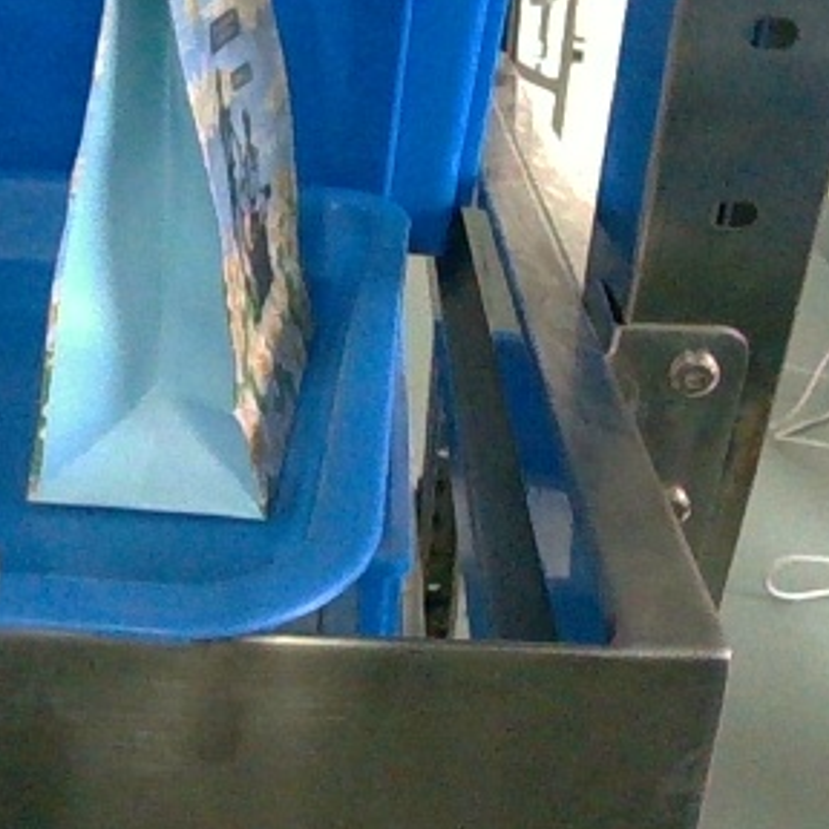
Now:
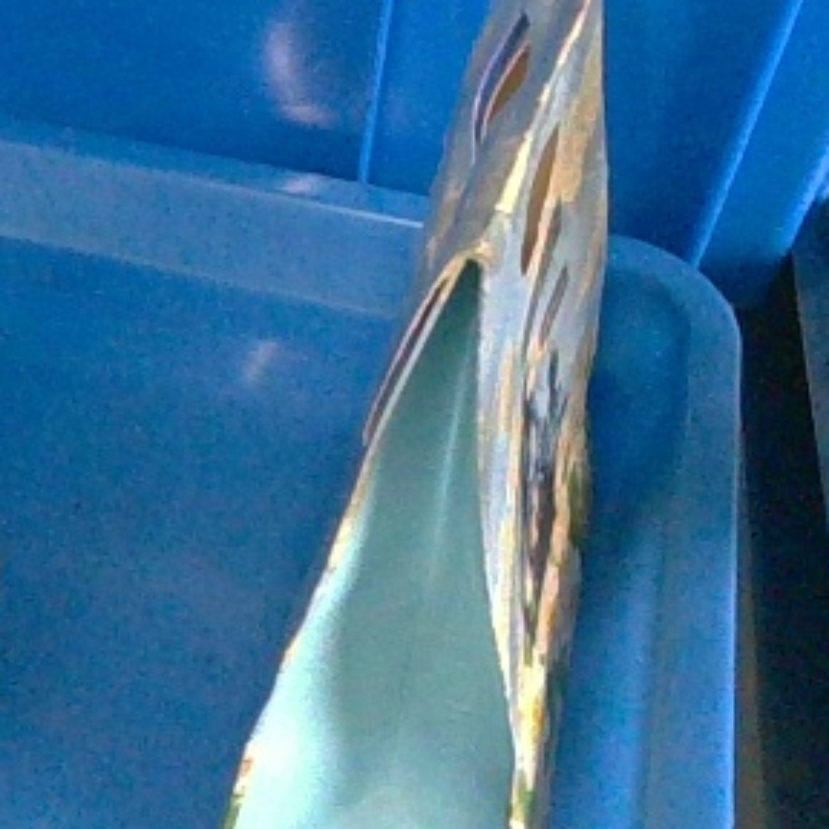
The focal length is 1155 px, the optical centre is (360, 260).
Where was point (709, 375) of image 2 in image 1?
[386, 238]
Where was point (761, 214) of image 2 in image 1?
[426, 165]
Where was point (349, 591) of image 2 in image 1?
[103, 121]
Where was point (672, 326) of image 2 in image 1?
[363, 229]
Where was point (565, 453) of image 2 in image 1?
[274, 238]
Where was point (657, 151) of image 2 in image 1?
[339, 120]
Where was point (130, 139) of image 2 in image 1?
out of view
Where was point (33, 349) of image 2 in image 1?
out of view
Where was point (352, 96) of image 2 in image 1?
hidden
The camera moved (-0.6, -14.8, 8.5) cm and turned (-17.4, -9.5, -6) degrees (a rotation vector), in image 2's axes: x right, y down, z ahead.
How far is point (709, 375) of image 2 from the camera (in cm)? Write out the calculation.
Match in image 1: (386, 238)
Lens distortion: small
With the camera's turn undone = (386, 238) rotated by (17.4, 9.5, 6) degrees = (610, -117)
Disparity in y = -117 - 375 = -492 px
Pixels from centre = -117 - 260 = -377 px
Depth = (focal length · move down - pixels from centre · move ahead) / disparity = (1155 · (-14.8) - (-377) · 8.5) / (-492) = (-17094 - (-3204.5)) / (-492) = -13889.5 / (-492) = 28.2 cm
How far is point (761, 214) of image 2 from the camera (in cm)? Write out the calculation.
Match in image 1: (426, 165)
Lens distortion: small
With the camera's turn undone = (426, 165) rotated by (17.4, 9.5, 6) degrees = (666, -197)
Disparity in y = -197 - 214 = -411 px
Pixels from centre = -197 - 260 = -457 px
Depth = (focal length · move down - pixels from centre · move ahead) / disparity = (1155 · (-14.8) - (-457) · 8.5) / (-411) = (-17094 - (-3884.5)) / (-411) = -13209.5 / (-411) = 32.1 cm
